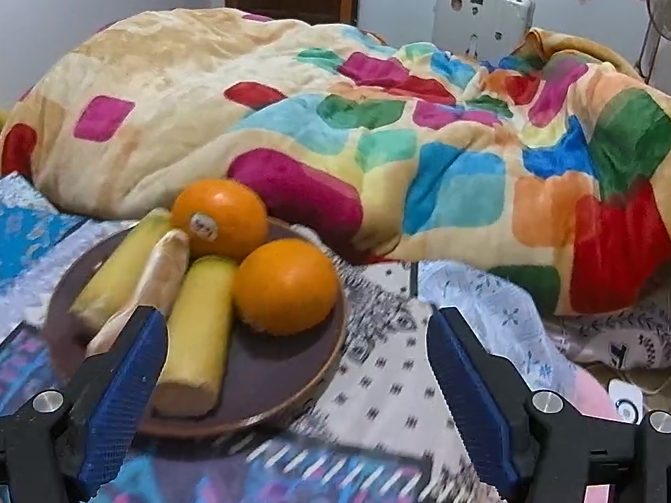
Taking depth into account, the colourful blanket at pixel (x=546, y=170) and the brown plate at pixel (x=270, y=373) are 45.6cm apart.
The physical width of the large orange at pixel (x=285, y=287) comes out to 6.0cm.
The image puts the large orange at pixel (x=285, y=287) at a depth of 23.7cm.
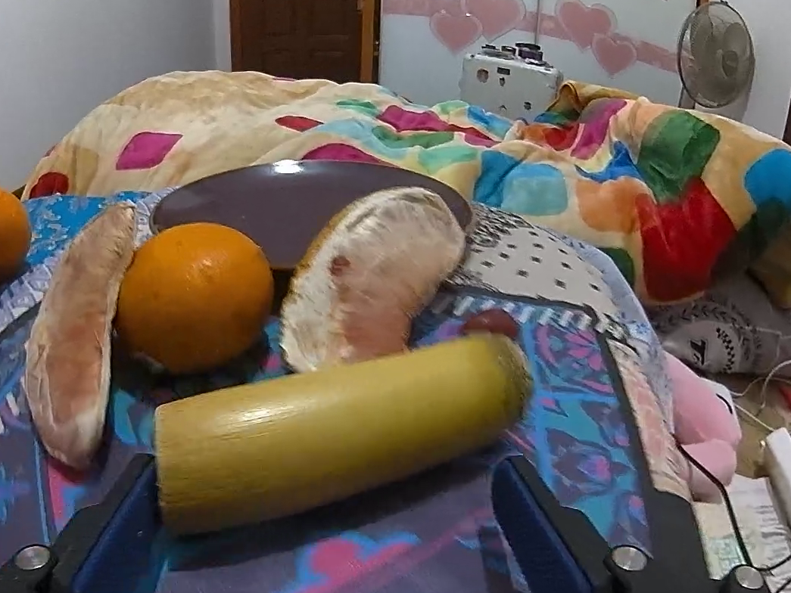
Taking depth into account, the dark plate at pixel (x=280, y=203) and the orange round fruit at pixel (x=196, y=296) are 17.5cm apart.
The physical width of the orange round fruit at pixel (x=196, y=296) comes out to 5.3cm.
The image puts the dark plate at a depth of 30.5cm.
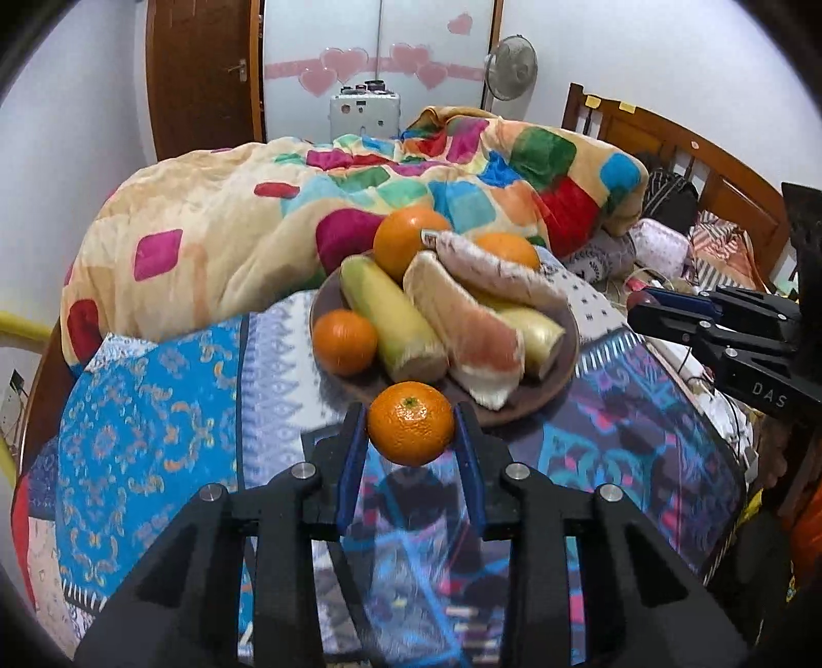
Taking depth into account, the peeled pomelo segment at pixel (x=486, y=351) and the orange at pixel (x=409, y=416) are 7.1cm apart.
The image puts the brown plate at a depth of 17.2cm.
